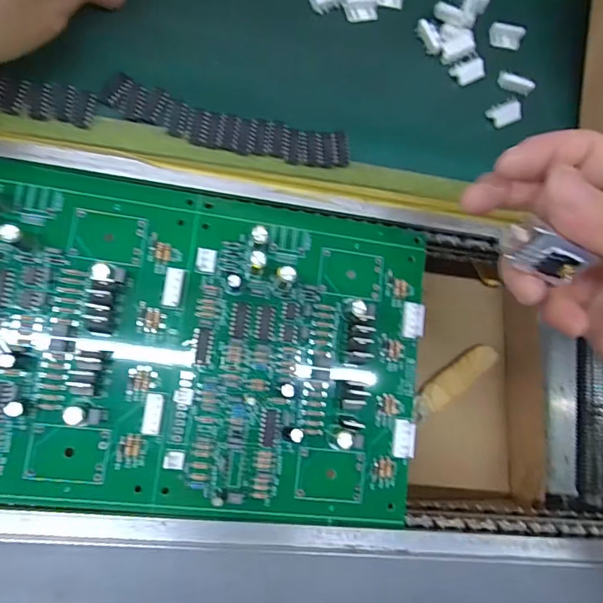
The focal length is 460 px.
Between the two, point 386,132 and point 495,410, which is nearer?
point 386,132

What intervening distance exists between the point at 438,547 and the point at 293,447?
0.092 m

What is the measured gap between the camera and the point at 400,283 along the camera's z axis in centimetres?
25.9

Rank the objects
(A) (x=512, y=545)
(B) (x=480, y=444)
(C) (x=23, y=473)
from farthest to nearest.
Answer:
(B) (x=480, y=444), (A) (x=512, y=545), (C) (x=23, y=473)

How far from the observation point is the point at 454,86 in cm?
27.7

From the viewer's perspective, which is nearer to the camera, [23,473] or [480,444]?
[23,473]

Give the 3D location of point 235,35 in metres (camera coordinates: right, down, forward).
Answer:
(-0.039, -0.155, 0.265)

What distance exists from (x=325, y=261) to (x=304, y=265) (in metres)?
0.012

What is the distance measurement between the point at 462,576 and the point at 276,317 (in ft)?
0.549

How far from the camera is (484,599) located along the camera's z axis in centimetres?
23.8

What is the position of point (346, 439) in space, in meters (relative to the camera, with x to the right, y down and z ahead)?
(0.023, 0.070, 0.232)

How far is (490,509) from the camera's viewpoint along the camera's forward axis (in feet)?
0.942

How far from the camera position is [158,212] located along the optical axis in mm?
244

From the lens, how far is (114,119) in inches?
9.06

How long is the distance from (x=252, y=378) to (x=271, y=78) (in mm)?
177

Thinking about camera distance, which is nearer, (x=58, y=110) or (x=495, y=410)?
(x=58, y=110)

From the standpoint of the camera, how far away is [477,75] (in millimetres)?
276

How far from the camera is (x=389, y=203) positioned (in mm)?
257

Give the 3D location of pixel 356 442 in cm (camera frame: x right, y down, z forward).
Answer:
(2.9, 7.3, 23.6)

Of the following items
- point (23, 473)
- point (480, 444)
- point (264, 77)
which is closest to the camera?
point (23, 473)

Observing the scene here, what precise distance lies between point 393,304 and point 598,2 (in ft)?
0.704

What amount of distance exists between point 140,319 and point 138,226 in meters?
0.049

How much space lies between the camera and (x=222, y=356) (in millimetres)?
238
